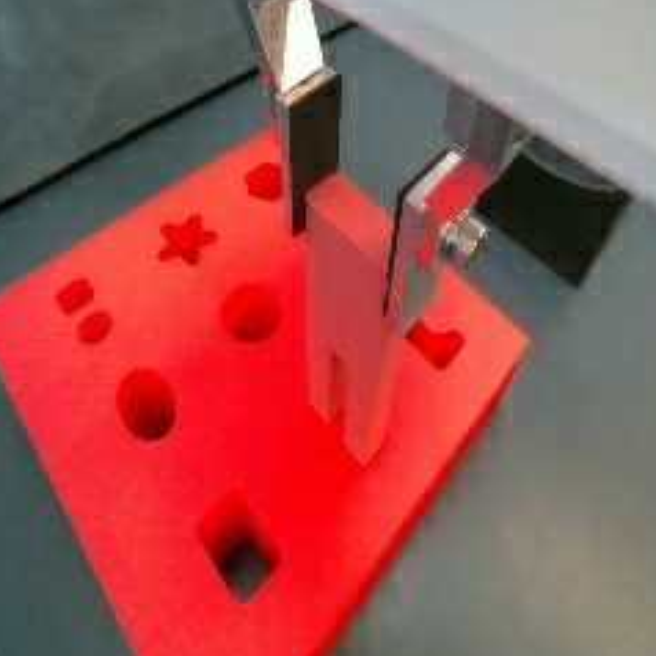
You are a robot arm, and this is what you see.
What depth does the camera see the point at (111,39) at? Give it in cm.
The depth is 39.6cm.
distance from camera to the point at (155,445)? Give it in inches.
The point at (155,445) sits about 8.1in away.
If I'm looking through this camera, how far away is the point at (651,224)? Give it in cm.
I'd estimate 38.9cm.
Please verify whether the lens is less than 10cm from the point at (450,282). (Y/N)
N
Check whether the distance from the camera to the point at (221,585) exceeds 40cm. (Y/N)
N
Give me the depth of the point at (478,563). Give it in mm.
Estimated at 235mm.
